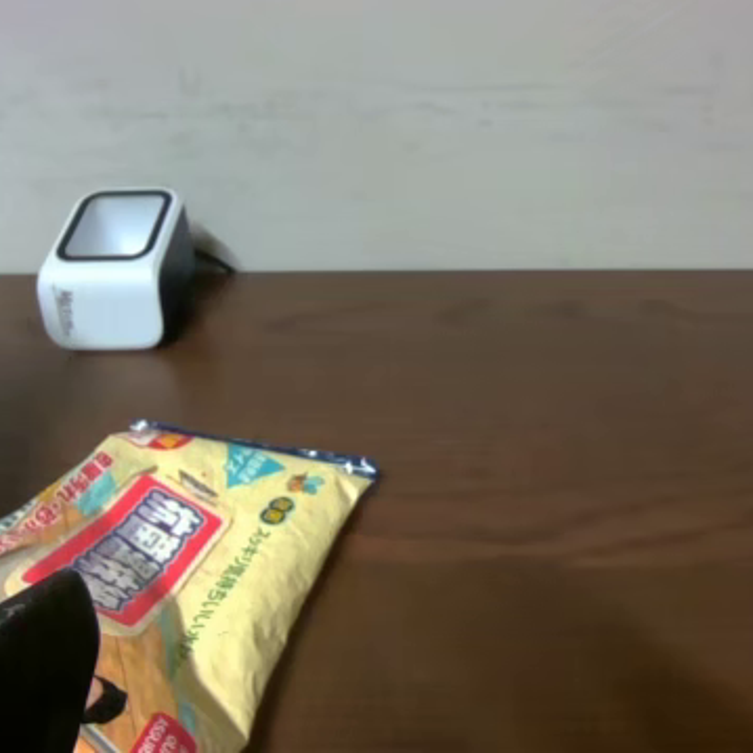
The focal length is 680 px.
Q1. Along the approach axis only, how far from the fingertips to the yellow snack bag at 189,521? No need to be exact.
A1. ~166 mm

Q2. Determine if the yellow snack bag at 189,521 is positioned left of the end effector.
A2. yes

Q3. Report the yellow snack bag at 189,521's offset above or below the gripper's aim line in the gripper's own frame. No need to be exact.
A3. 108 mm down

